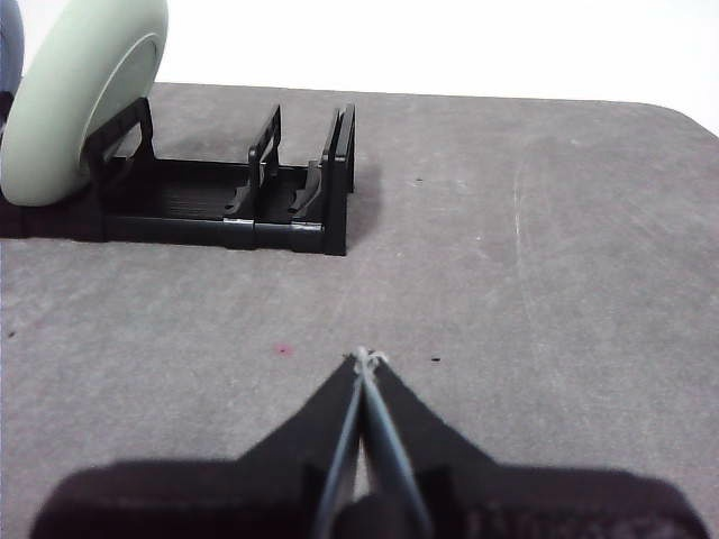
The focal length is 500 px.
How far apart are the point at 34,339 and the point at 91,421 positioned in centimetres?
7.9

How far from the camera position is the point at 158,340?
295 millimetres

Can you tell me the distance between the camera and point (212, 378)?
0.273 m

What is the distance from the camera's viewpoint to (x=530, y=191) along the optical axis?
0.475m

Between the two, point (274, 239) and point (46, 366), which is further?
point (274, 239)

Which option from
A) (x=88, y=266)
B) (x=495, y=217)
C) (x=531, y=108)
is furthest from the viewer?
(x=531, y=108)

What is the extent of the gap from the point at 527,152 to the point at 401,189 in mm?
172

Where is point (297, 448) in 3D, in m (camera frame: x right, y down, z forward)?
(-0.012, 0.029, 0.082)

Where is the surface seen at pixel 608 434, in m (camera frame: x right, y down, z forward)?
(0.120, 0.083, 0.255)

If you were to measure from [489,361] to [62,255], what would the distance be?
0.302m

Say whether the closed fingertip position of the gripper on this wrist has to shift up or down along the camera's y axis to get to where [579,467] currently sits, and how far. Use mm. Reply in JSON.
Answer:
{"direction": "down", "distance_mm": 68}

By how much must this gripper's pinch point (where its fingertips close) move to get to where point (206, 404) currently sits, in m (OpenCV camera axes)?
(-0.083, 0.044, 0.125)

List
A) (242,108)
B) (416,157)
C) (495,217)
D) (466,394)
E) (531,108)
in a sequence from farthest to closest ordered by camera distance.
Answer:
1. (531,108)
2. (242,108)
3. (416,157)
4. (495,217)
5. (466,394)

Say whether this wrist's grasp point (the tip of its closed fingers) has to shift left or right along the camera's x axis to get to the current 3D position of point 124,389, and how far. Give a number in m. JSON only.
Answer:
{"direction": "left", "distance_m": 0.127}

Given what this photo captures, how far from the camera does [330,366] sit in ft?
0.934

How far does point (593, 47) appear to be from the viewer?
2.193 feet

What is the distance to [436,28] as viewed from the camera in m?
0.664

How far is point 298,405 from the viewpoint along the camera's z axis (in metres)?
0.262

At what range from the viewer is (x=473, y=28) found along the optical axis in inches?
26.06

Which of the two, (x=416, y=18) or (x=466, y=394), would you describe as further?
(x=416, y=18)

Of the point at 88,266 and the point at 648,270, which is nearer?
the point at 88,266

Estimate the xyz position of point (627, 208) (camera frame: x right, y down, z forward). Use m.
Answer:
(0.230, -0.053, 0.453)

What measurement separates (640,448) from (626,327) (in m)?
0.093

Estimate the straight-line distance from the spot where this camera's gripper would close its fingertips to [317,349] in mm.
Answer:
166

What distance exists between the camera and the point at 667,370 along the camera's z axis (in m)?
0.292

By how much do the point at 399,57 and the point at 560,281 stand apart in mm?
451

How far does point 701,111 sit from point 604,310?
54.4cm
